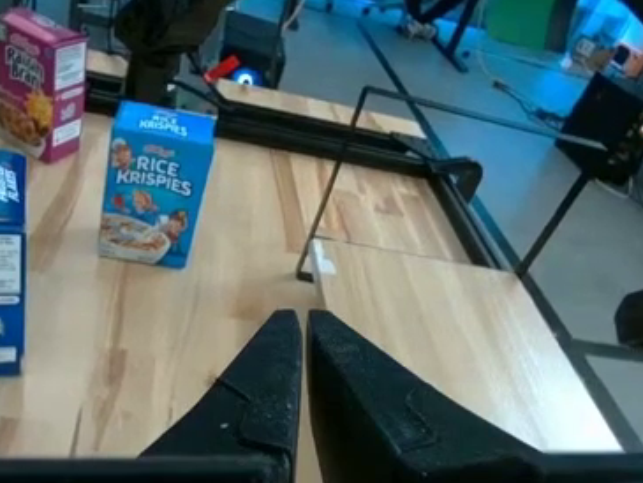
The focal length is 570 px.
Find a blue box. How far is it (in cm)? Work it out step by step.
Location: (162, 140)
Edge pixels: (106, 177), (201, 193)
Span in pixels = sqrt((201 - 106)^2 + (193 - 177)^2) = 96 px
Actual span: about 7.1 cm
Depth = focal length * actual span / span in pixels = 570 * 7.1 / 96 = 42.2 cm
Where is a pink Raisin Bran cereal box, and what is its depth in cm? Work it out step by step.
Location: (41, 50)
Edge pixels: (40, 16), (40, 159)
Span in pixels = 159 - 16 = 143 px
Actual span: about 12.9 cm
Depth = focal length * actual span / span in pixels = 570 * 12.9 / 143 = 51.4 cm
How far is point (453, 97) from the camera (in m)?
3.75
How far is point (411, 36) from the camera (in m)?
4.59
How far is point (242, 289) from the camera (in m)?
0.48
